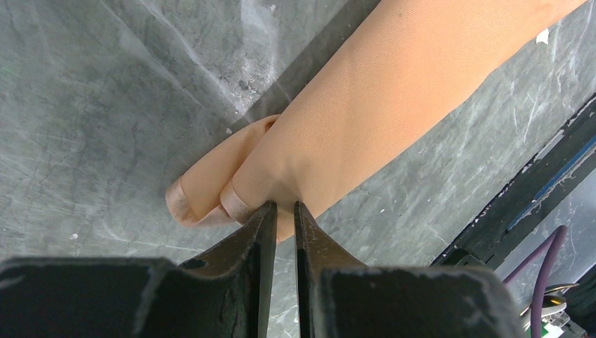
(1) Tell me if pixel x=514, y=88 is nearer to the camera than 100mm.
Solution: No.
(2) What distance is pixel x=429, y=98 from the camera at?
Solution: Close to 13.9cm.
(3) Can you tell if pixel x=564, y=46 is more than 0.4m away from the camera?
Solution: No.
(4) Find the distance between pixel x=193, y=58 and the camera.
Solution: 11.2cm from the camera.
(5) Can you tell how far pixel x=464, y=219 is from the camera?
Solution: Its depth is about 27.0cm.
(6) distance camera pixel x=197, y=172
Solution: The camera is 13.2cm from pixel x=197, y=172.
